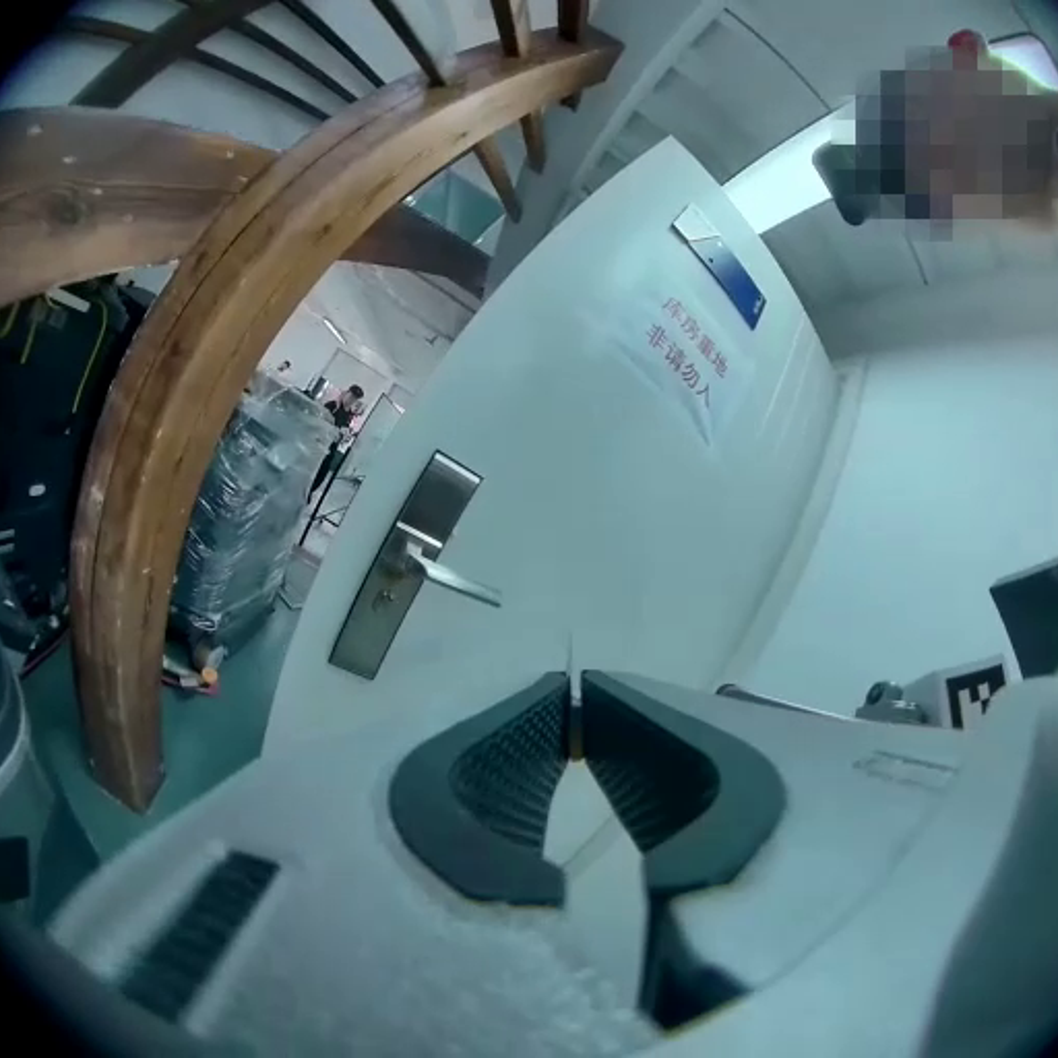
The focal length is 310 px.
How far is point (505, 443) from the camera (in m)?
0.409
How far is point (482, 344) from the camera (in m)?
0.371
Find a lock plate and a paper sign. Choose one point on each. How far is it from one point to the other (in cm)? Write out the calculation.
Lock plate: pixel (399, 567), depth: about 37.8 cm
Paper sign: pixel (682, 354), depth: about 49.1 cm
Difference in the image plane: about 55.7 cm
Depth difference = 49.1 - 37.8 = 11.3 cm
Straight-line distance = sqrt(difference in the image plane^2 + depth difference^2) = sqrt(55.7^2 + 11.3^2) = 56.8 cm
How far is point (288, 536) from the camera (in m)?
1.068
